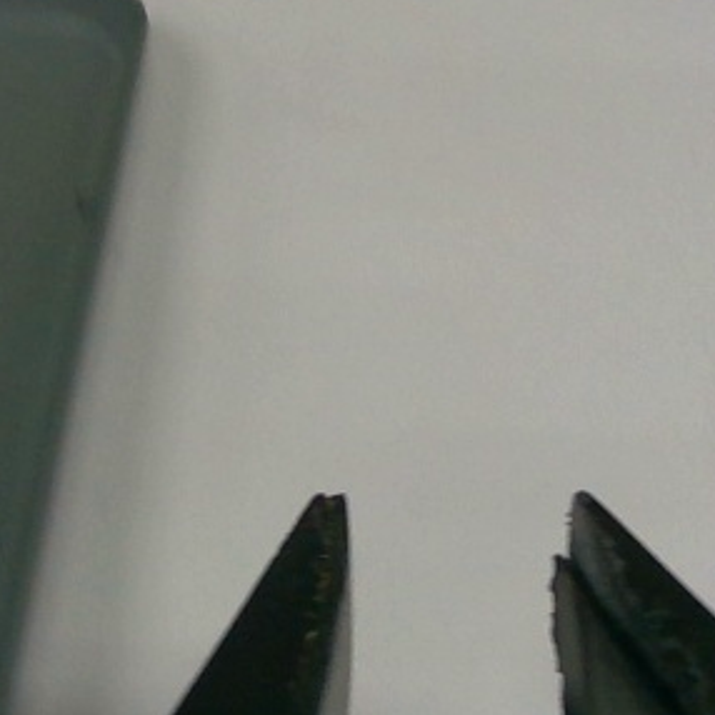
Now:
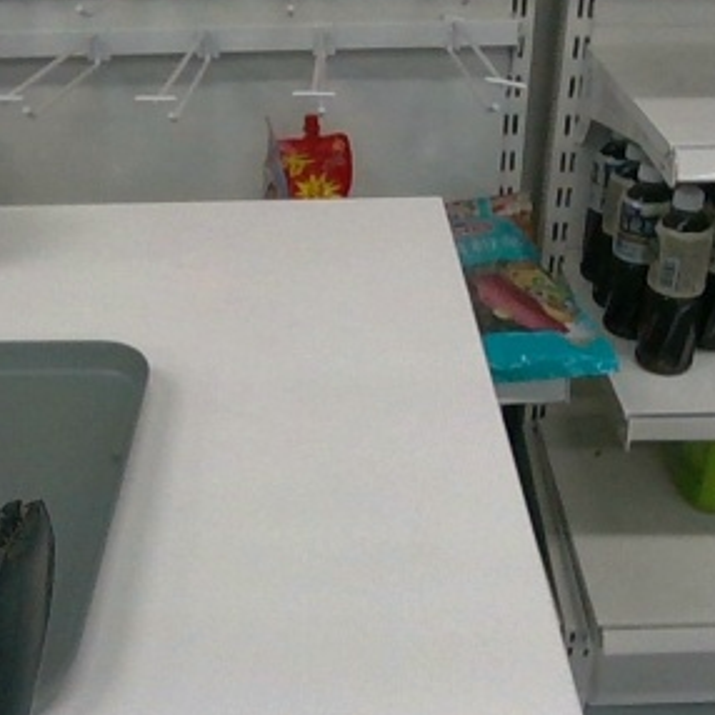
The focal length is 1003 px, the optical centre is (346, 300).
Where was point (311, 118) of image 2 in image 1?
out of view
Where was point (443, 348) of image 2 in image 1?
[680, 15]
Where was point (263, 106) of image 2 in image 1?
out of view
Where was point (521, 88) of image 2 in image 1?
out of view
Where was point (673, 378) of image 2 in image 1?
out of view
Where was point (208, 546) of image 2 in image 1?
[291, 416]
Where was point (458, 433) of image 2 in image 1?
out of view
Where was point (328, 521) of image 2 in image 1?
[532, 365]
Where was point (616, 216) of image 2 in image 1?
out of view
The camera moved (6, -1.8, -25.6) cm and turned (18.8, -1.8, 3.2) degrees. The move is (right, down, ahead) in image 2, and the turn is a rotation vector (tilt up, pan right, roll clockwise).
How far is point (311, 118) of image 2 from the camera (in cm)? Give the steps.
In image 1: out of view, so can't triangulate
Depth by eye ≈ 116.7 cm
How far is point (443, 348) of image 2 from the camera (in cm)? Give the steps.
In image 1: (680, 15)
Lens distortion: small
Corrected for the turn = (680, 15) rotated by (-18.8, 1.8, -3.2) degrees = (694, 332)
Disparity in x = 694 − 443 = 251 px
Pixels from centre = 694 − 346 = 348 px
Depth = (focal length × move right − pixels from centre × move ahead) / disparity = (1003 × 6 − 348 × (-25.6)) / 251 = (6018 − (-8908.8)) / 251 = 14926.8 / 251 = 59.5 cm
